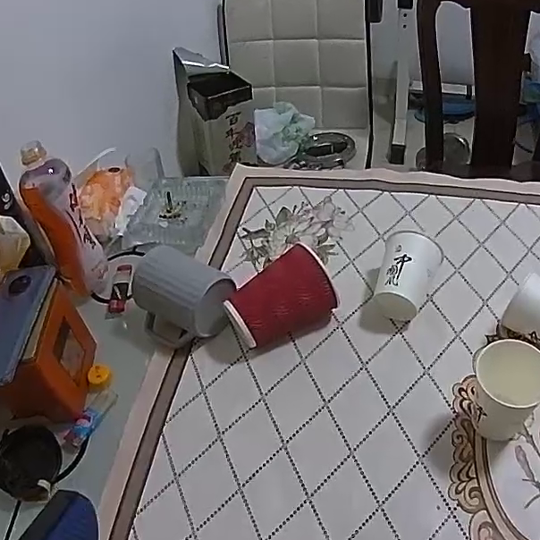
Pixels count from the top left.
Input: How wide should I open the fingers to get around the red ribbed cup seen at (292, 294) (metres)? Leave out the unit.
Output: 0.077
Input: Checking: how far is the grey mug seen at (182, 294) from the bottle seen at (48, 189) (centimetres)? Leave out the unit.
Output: 20.6
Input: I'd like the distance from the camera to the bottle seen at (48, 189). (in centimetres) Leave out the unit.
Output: 56.4
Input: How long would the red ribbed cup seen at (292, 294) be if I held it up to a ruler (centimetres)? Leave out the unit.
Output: 11.7
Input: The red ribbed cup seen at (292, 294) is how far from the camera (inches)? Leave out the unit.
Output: 23.0
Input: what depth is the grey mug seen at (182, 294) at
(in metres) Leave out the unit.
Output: 0.584
